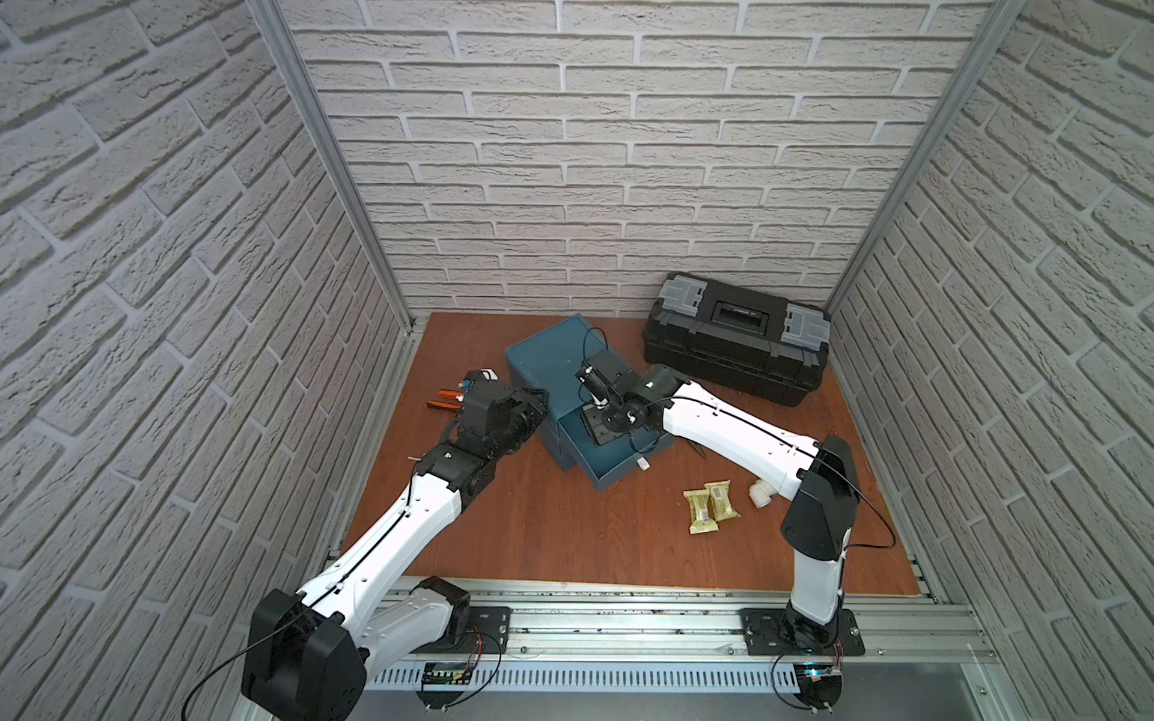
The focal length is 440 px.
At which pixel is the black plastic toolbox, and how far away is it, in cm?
(743, 338), 97.0 cm
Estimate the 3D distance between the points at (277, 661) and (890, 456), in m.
1.134
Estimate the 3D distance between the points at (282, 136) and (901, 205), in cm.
123.4
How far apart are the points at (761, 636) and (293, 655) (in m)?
0.690
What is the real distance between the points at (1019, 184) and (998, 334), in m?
0.238
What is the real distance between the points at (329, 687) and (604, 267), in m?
0.962
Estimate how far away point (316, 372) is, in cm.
86.7
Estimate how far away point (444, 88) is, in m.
0.810
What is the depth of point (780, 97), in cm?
82.2
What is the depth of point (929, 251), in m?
0.877
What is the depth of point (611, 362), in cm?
64.4
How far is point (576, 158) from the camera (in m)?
0.914
